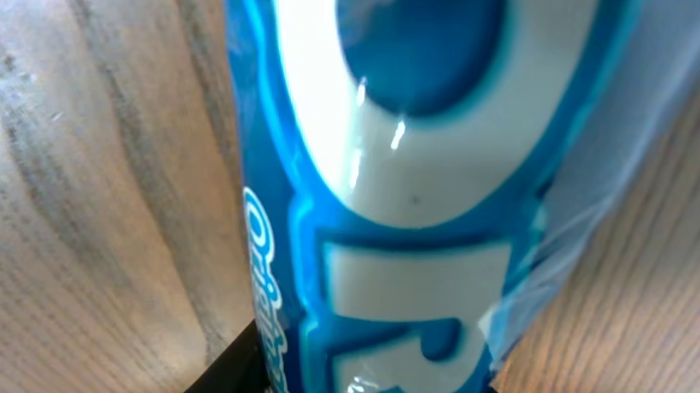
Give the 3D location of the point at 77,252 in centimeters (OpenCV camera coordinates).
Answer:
(-5.7, 1.2, 7.9)

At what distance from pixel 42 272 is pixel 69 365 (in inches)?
1.45

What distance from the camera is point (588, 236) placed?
9.7 cm

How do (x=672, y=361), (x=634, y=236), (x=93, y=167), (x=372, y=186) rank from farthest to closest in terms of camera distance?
1. (x=672, y=361)
2. (x=634, y=236)
3. (x=93, y=167)
4. (x=372, y=186)

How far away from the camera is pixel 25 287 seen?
83 millimetres

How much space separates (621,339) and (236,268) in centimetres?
12.7

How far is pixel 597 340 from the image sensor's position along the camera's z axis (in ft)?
0.421

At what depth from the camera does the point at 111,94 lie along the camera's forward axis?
6.1 centimetres

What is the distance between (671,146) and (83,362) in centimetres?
15.1

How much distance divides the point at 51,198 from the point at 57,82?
0.079 ft

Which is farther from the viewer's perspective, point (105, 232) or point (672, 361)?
point (672, 361)

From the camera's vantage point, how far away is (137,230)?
0.256 feet

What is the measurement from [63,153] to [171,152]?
1.8 centimetres

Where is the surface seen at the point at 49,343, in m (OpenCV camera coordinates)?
(-0.076, 0.037, 0.095)

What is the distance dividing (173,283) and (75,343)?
0.035 m

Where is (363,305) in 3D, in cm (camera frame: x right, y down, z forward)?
(0.2, 1.5, 5.3)

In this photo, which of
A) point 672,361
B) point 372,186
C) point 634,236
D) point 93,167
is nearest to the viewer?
point 372,186

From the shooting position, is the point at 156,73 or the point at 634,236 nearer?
the point at 156,73

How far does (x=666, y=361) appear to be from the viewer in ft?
0.471

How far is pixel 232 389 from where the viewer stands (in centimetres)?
6.2

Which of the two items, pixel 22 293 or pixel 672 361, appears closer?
pixel 22 293

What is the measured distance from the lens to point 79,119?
63 millimetres

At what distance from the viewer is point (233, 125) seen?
6.7cm
